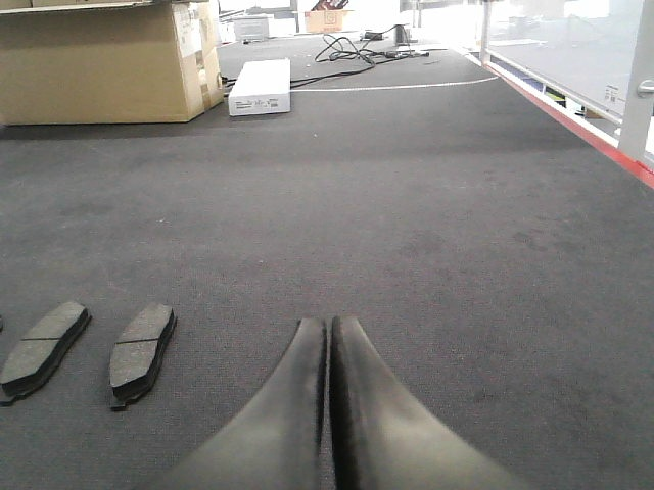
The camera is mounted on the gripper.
1. Camera-to-point (339, 310) range, in centimetres?
44.4
2. Can you tell if point (425, 351) is closer to the camera than point (132, 53)? Write 1 for yes and 0 for no.
1
3. Where along the depth axis is point (444, 80), counting from the camera, in centimetres?
145.6
4. Camera distance of point (26, 135), in centimetres?
112.4
5. Distance of point (581, 183) from camera < 150 centimeters? Write 1 for yes and 0 for no.
1
6. what is distance of point (220, 413) to the camera
[centimetres]
34.5
